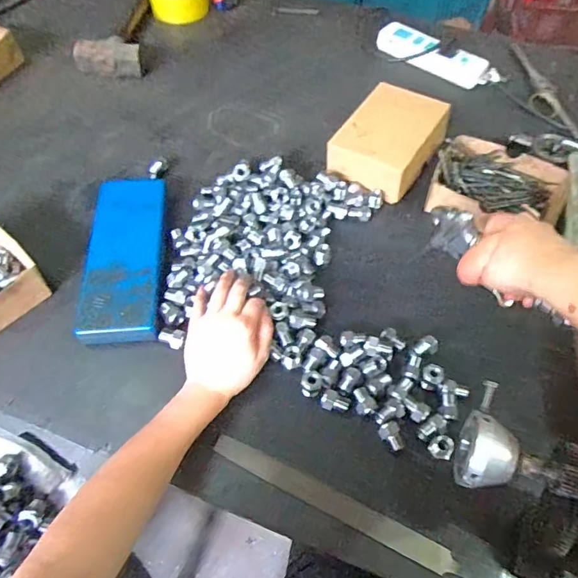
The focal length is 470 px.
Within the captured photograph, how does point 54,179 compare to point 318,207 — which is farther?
point 54,179

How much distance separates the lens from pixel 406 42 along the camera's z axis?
0.87 m

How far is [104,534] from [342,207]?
48.5 centimetres

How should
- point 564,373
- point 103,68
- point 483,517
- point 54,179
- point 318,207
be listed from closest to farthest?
point 483,517, point 564,373, point 318,207, point 54,179, point 103,68

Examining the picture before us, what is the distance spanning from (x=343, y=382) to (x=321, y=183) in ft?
0.99

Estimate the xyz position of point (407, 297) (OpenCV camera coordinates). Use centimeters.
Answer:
(14.9, 1.2, 57.9)

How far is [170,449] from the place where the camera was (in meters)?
0.43

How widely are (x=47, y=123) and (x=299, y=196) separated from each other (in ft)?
1.47

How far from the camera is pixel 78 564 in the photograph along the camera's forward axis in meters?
0.34

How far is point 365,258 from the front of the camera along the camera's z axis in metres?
0.60

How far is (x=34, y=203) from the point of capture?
71.5 centimetres

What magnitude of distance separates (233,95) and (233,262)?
39.8 cm

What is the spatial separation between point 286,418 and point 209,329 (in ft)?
0.43

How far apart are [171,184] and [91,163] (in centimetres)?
15.4

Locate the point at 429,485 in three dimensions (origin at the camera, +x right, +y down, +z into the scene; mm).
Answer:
(145, 204, 464)

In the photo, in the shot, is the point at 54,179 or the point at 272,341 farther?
the point at 54,179

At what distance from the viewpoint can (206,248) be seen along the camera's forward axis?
1.978 feet

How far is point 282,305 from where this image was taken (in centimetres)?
55.4

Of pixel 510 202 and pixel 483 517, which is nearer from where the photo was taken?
pixel 483 517

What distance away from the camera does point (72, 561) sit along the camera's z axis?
33.6 cm

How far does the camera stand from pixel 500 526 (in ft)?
1.42

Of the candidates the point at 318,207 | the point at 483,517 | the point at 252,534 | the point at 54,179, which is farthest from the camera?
the point at 252,534

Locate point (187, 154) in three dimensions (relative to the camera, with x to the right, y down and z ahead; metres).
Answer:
(-0.158, -0.209, 0.755)
